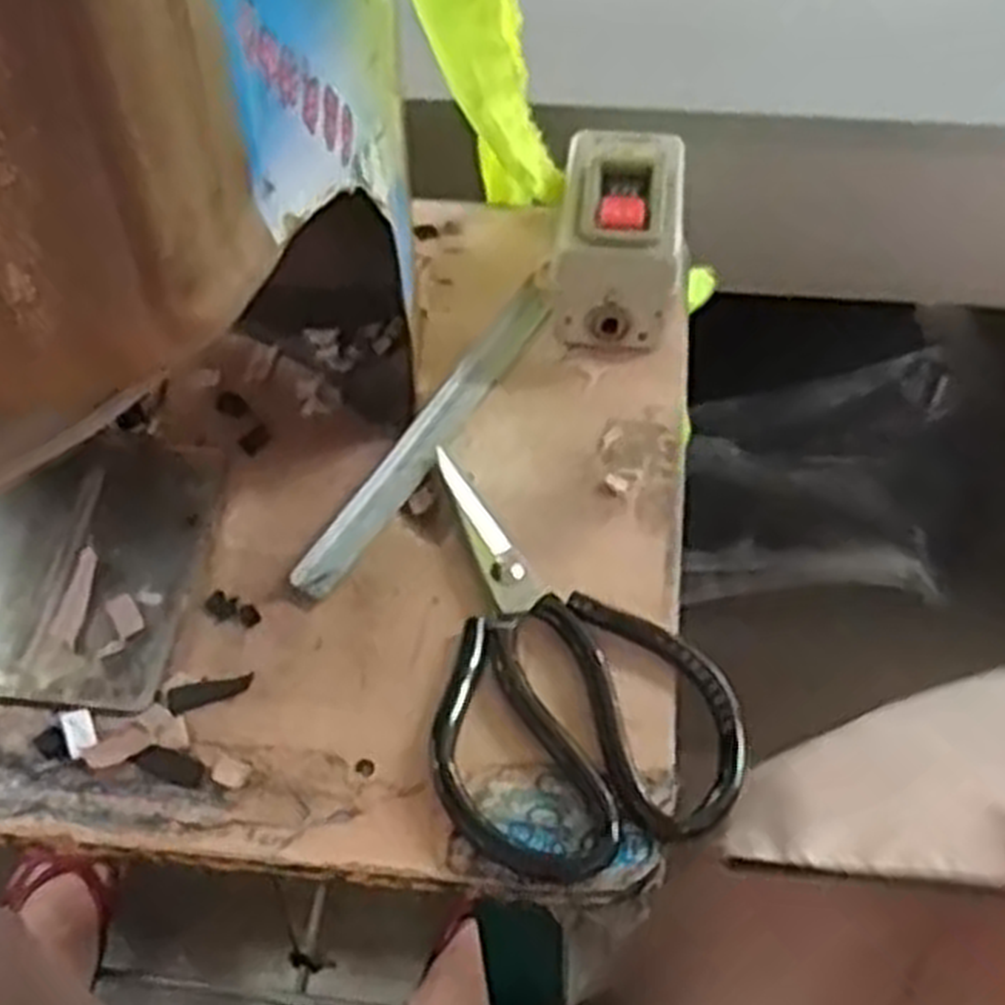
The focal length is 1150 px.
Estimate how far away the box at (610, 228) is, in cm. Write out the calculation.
Edge pixels: (616, 130), (615, 352)
True size ≈ 9.7 cm
Size in pixels = √((616 - 615)² + (352 - 130)²) = 222 px
Depth = focal length × true size / size in pixels = 1150 × 9.7 / 222 = 50.2 cm
